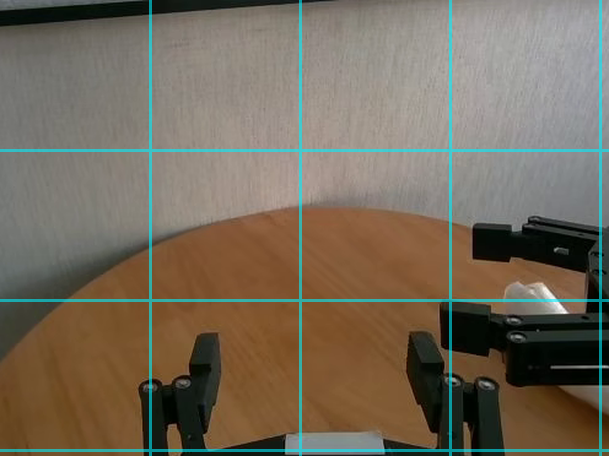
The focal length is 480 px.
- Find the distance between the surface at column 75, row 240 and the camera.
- It's roughly 50.7 centimetres from the lens.
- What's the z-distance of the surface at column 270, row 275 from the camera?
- 48.8 centimetres.
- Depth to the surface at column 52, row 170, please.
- About 45.6 centimetres.
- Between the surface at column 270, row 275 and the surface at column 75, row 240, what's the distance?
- Looks like 21.5 centimetres.
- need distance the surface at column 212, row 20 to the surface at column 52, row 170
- Just about 21.2 centimetres.
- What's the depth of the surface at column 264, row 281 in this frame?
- Around 47.9 centimetres.
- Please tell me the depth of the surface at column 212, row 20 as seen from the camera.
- Looks like 43.5 centimetres.
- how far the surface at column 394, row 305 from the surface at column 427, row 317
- Just about 3.1 centimetres.
